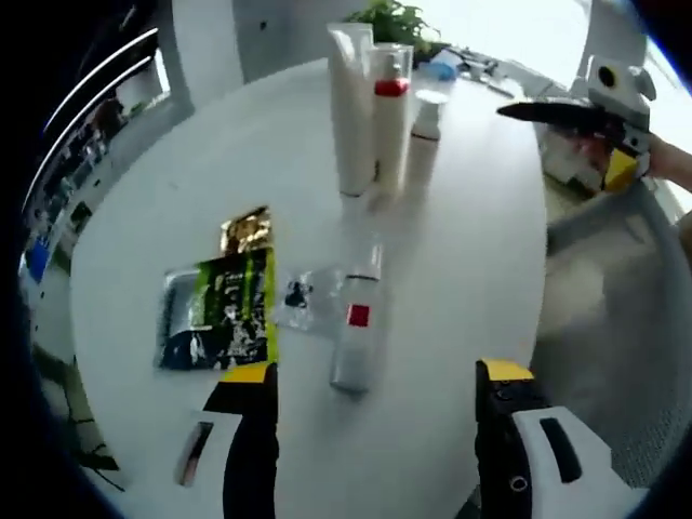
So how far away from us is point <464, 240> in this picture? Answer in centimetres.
22.2
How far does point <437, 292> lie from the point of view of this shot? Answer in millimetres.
194
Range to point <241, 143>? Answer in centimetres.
34.3
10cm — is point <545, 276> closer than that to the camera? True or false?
False.
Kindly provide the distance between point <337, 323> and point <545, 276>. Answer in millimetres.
227
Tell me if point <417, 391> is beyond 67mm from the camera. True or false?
True.
